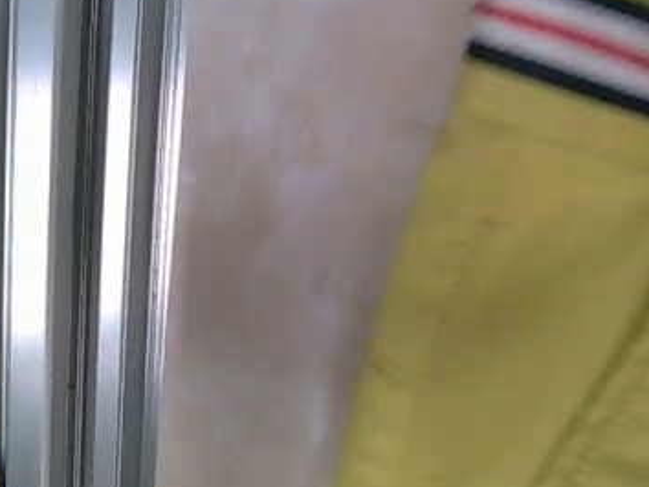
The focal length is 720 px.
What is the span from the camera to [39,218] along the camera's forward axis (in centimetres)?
15.7

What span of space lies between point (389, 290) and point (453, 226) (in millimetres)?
19

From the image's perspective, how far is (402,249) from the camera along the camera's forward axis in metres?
0.15

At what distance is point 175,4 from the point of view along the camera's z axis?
0.15m

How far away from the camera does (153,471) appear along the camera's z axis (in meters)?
0.17

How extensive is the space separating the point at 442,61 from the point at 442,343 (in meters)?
0.06

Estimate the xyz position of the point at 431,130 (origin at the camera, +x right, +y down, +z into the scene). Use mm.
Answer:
(22, -23, 149)

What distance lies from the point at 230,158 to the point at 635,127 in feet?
0.27

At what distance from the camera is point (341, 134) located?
0.15 meters

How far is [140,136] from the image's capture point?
158 mm

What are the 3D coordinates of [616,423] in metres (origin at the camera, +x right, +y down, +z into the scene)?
(0.063, 0.039, 0.154)

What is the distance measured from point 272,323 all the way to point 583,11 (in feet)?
0.30

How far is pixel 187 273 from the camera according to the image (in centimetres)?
15.9

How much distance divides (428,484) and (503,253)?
5.4 cm

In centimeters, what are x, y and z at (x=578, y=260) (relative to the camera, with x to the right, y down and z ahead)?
(5.2, 0.4, 14.6)

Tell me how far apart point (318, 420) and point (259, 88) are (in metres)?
0.07

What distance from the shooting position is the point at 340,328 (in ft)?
0.52

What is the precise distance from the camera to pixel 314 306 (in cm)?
15.8
